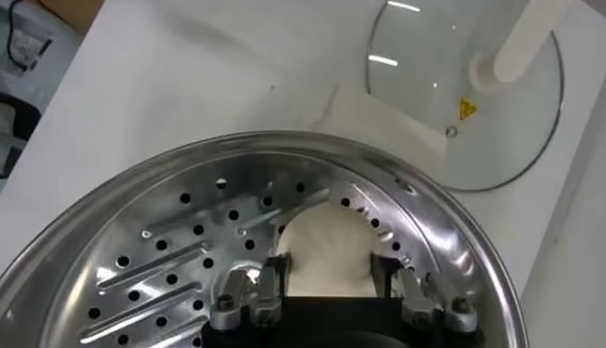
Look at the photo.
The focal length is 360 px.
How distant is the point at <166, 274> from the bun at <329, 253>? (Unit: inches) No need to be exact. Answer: My estimate is 5 in.
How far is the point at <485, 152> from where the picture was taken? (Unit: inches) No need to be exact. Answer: About 18 in from the camera.
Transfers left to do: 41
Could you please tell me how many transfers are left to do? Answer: There are 41 transfers left to do.
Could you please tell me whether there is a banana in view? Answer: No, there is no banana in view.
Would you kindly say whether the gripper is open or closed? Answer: Closed around an object.
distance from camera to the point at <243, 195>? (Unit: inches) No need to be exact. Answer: Maybe 10 in.
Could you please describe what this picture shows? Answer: A gripper holds a pale, rounded bun over a shiny metal steamer with holes in it, with a glass lid lying on the white table behind.
